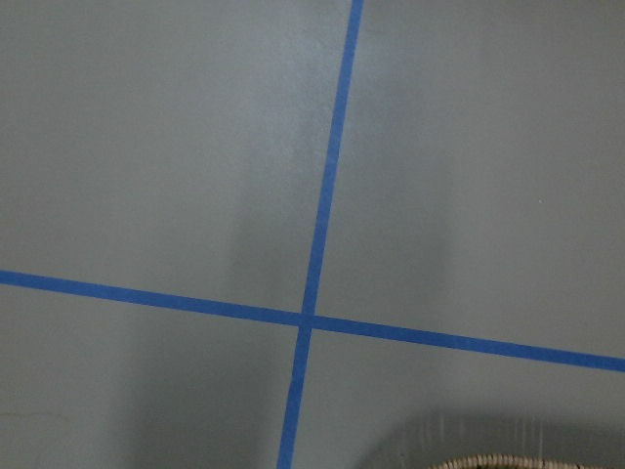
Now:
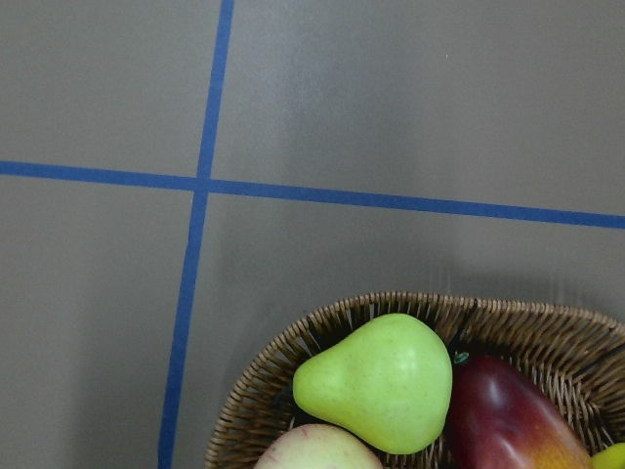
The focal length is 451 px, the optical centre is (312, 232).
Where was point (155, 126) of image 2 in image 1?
[264, 261]
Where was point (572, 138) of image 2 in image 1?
out of view
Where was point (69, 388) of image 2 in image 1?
out of view
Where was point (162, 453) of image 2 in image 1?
out of view
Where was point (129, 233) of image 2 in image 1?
[237, 366]
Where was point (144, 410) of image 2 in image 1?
out of view
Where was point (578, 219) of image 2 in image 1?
out of view
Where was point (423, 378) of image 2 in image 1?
out of view
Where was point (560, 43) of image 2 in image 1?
out of view
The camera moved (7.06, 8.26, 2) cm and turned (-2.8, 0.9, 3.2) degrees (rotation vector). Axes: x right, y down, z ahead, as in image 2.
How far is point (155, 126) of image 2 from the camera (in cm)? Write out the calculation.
Match in image 1: (264, 261)
Lens distortion: small
With the camera's turn undone = (264, 261) rotated by (2.8, -0.9, -3.2) degrees = (258, 242)
Shift in y = 242 - 126 = 116 px
Pixels from centre = 242 - 232 = 10 px
Depth = (focal length * move down - pixels from centre * move ahead) / shift = (451 * 8.26 - 10 * 2) / 116 = (3725.26 - 20) / 116 = 3705.26 / 116 = 31.9 cm
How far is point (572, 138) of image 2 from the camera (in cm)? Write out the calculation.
Match in image 1: out of view, so can't triangulate
Estimated depth: about 33.6 cm
